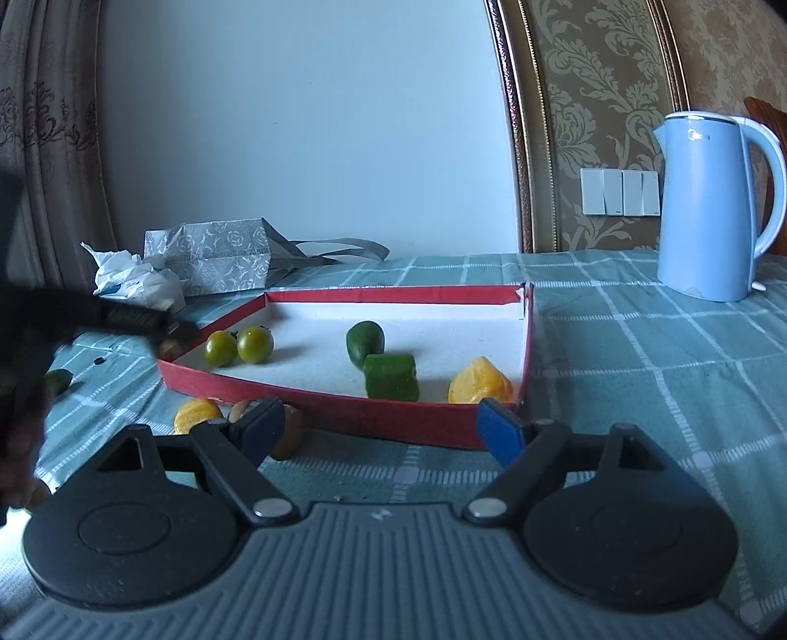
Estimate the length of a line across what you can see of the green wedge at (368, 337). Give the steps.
Actual size ≈ 3.7 cm
Endpoints: (349, 355), (381, 327)
Size in the image = sqrt((381 - 349)^2 + (355 - 327)^2) = 43 px
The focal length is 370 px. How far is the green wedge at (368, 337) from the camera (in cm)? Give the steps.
Depth = focal length * actual size / size in the image = 370 * 3.7 / 43 = 31.8 cm
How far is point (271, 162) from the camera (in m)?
0.808
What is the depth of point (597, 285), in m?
0.400
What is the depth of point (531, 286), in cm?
32.0
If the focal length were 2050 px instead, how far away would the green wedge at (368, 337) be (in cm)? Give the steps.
Depth = focal length * actual size / size in the image = 2050 * 3.7 / 43 = 176.4 cm
